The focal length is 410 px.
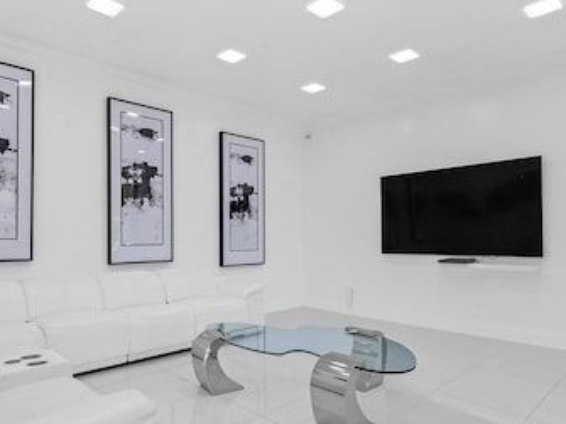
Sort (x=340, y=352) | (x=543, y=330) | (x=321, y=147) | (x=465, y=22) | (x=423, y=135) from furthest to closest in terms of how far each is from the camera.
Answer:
1. (x=321, y=147)
2. (x=423, y=135)
3. (x=543, y=330)
4. (x=465, y=22)
5. (x=340, y=352)

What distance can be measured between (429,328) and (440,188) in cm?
180

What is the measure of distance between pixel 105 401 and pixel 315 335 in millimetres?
1985

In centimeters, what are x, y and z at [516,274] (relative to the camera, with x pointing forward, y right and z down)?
(477, 265, 73)

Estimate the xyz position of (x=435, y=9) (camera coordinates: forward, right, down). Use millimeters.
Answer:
(3582, 1258, -1677)

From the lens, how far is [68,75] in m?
4.30

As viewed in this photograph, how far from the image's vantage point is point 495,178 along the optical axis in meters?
4.83

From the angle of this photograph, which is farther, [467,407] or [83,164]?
[83,164]

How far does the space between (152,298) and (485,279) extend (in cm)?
388

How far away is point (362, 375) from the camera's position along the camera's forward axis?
2.71m

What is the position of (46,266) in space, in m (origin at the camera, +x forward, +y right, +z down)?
(4.03, -2.39, 0.56)

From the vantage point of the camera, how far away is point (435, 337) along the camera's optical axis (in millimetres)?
4823

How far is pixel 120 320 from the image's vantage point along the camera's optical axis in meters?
3.63

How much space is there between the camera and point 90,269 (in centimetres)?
433

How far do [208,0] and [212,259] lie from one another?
3.20 meters

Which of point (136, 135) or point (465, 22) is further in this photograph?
point (136, 135)

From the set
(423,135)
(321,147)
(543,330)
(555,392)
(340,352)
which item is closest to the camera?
(340,352)

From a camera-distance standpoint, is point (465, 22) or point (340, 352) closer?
point (340, 352)

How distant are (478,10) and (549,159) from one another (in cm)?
195

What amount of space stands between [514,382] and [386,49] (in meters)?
3.30

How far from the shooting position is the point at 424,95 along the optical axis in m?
5.60

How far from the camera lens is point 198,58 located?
4.47 meters

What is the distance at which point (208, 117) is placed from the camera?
221 inches
